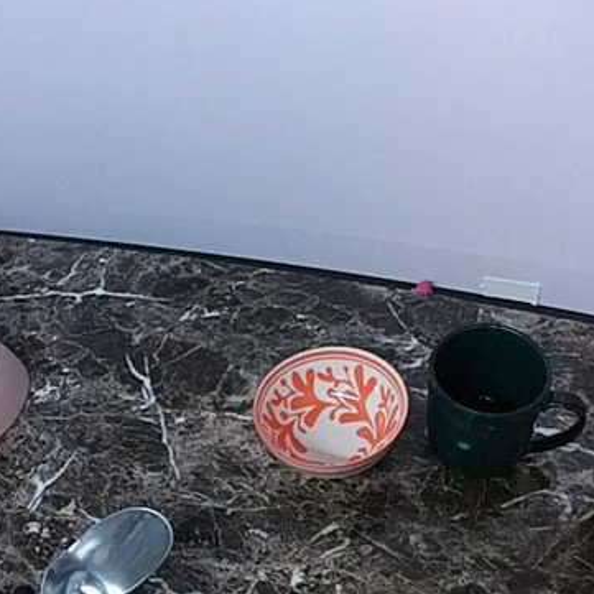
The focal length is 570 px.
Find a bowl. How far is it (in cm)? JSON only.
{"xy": [331, 407], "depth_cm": 45.3}
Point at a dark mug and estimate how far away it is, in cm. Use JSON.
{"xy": [489, 371], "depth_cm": 40.5}
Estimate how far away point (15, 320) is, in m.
0.66
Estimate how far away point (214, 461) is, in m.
0.46
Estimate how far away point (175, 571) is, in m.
0.39
